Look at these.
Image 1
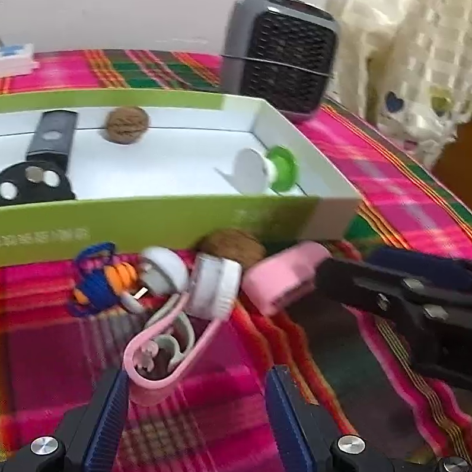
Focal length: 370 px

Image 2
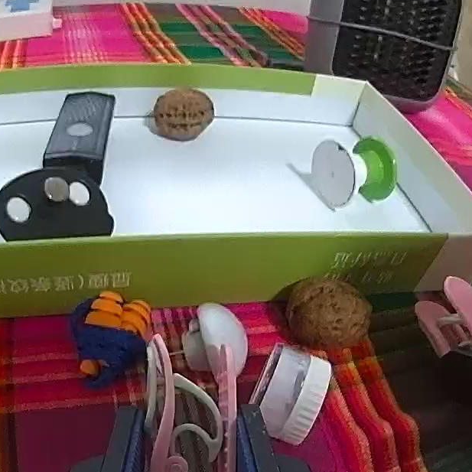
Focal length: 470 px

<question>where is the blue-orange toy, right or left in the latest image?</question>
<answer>Left.</answer>
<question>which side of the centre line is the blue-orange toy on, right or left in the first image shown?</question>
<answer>Left.</answer>
